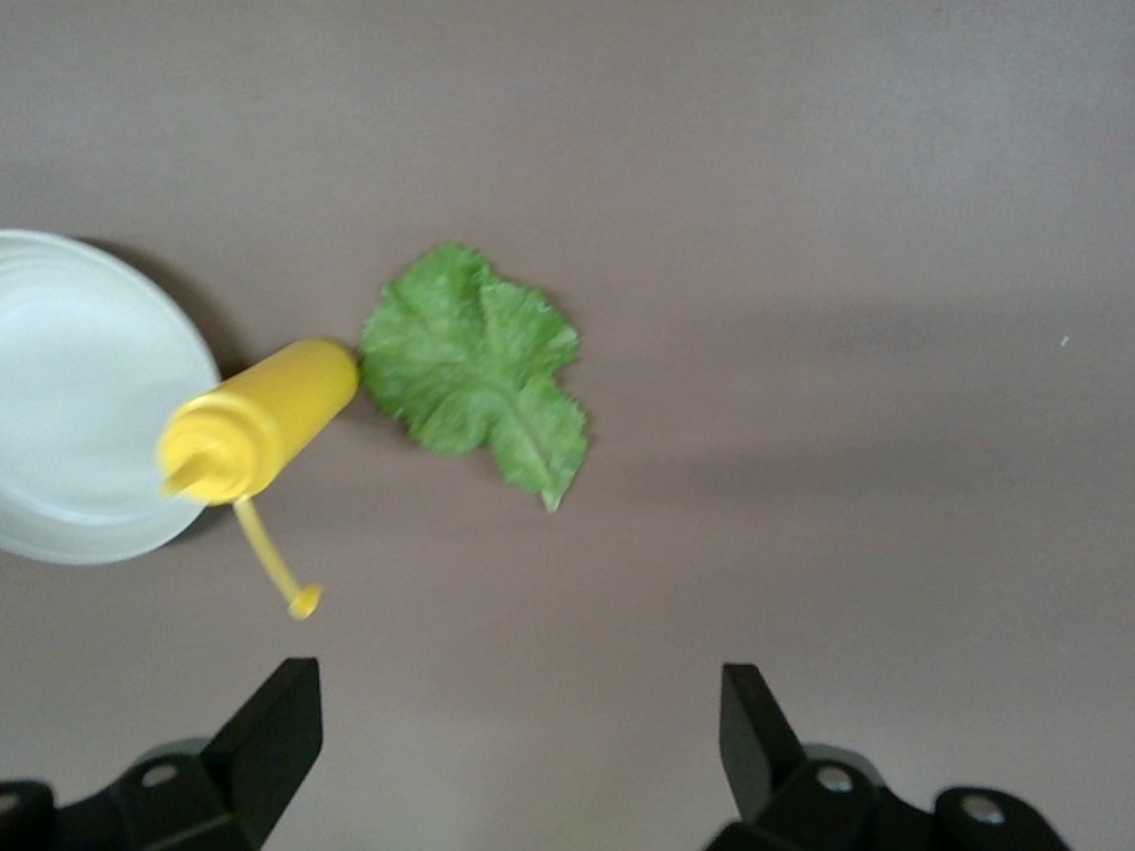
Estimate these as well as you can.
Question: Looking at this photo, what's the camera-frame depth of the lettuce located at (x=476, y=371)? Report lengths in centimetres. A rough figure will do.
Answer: Around 40 cm.

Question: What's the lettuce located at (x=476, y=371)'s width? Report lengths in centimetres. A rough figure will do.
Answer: Just about 14 cm.

